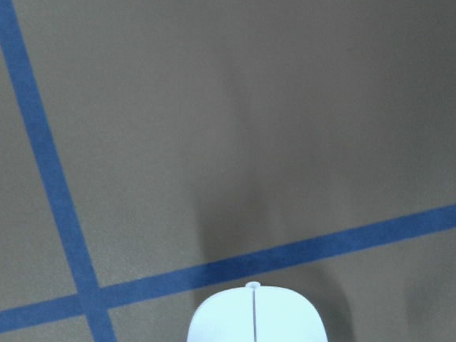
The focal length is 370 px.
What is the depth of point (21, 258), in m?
0.173
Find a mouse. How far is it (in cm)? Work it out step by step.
Position in the image: (251, 314)
Edge pixels: (195, 312), (317, 312)
Apparent size = 317 - 195 = 122 px
Actual size ~ 4.8 cm
Depth = focal length * actual size / apparent size = 370 * 4.8 / 122 = 14.6 cm
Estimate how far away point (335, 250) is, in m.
0.167
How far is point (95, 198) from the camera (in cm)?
16.8
